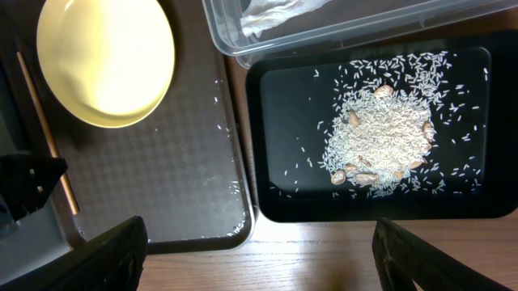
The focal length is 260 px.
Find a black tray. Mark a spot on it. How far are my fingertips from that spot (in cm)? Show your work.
Where the fingertips would meet: at (256, 240), depth: about 9.5 cm
Black tray: at (286, 115), depth: about 32.1 cm
Ahead = object depth - fingertip depth = 32.1 - 9.5 = 22.6 cm
Right of the fingertips: about 3.7 cm
Down from the fingertips: about -6.9 cm
Total distance = sqrt(ahead^2 + right^2 + down^2) = sqrt(22.6^2 + 3.7^2 + (-6.9)^2) = 23.9 cm
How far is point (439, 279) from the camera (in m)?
0.066
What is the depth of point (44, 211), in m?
0.383
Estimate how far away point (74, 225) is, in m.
0.402
